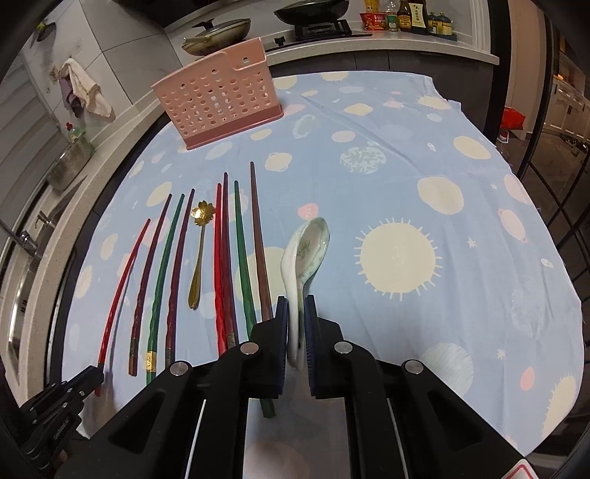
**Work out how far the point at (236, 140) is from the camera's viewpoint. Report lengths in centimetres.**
Depth: 32.0 centimetres.

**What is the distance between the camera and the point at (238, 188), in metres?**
Roughly 0.249 metres.

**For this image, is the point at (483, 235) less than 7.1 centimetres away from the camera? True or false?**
False

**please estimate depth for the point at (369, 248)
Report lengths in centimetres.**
It's roughly 17.2 centimetres from the lens.

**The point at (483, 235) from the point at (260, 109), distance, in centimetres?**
That's roughly 34.8 centimetres.

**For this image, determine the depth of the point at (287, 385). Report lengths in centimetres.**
Its depth is about 13.3 centimetres.

